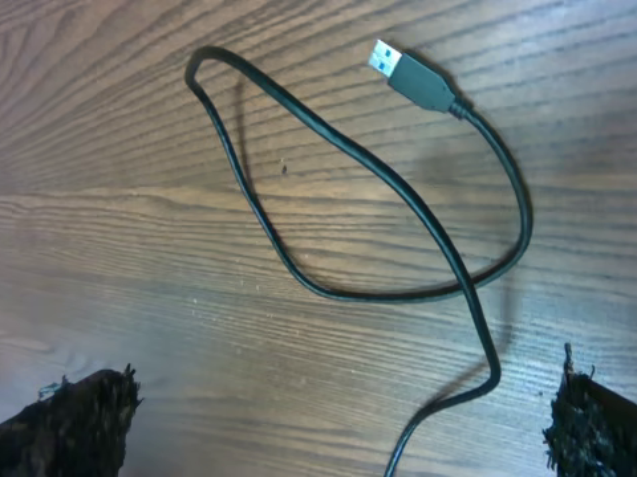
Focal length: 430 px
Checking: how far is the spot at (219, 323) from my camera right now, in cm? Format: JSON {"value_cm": 31.3}
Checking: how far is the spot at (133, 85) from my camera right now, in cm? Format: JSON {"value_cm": 28.1}
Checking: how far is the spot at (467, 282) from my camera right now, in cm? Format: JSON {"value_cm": 15.6}
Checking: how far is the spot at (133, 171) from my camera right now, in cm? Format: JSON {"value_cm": 30.8}
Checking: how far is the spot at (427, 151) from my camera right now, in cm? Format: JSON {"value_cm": 19.3}
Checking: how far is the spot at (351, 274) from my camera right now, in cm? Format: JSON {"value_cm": 23.8}
